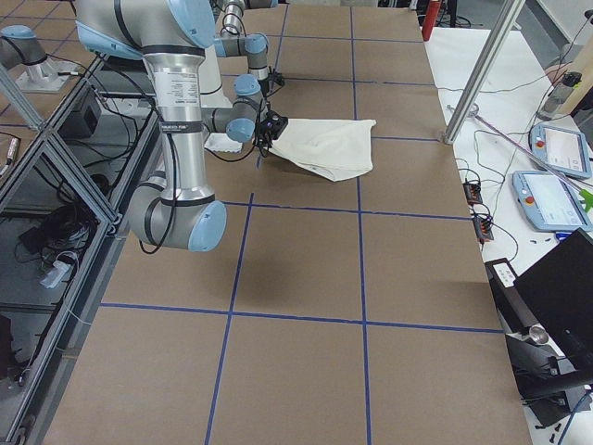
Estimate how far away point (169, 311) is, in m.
1.024
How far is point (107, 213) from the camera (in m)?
2.029
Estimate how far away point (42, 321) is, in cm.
173.4
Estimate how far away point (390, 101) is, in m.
1.613
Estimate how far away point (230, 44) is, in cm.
136.6
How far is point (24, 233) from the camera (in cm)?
200.8
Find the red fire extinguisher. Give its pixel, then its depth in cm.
(428, 27), 206.6 cm
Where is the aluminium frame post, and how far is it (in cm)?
(508, 17), 102.4 cm
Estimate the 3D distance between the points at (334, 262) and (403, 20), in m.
1.710
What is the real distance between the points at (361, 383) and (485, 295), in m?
0.478
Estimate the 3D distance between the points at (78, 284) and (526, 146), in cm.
236.8
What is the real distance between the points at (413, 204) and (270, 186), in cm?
53.9
